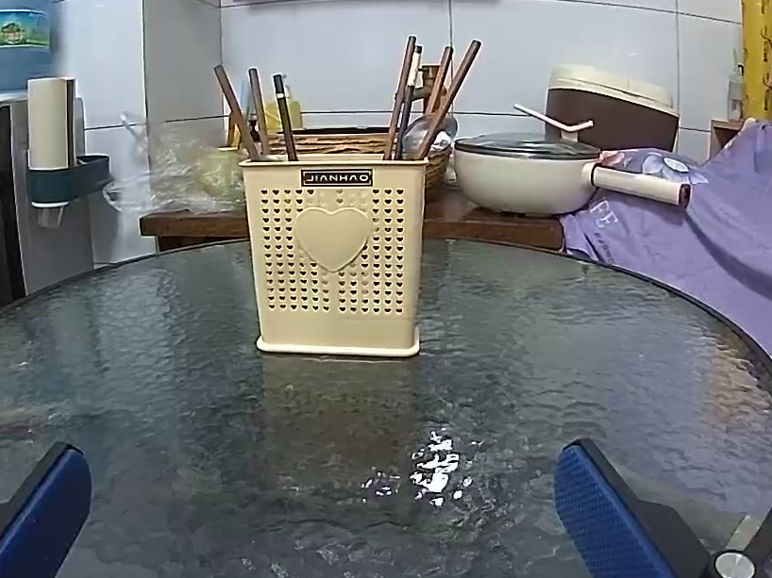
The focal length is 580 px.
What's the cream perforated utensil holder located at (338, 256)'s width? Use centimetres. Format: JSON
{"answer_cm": 13.1}
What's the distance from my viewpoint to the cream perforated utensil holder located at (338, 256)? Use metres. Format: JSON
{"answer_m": 0.446}
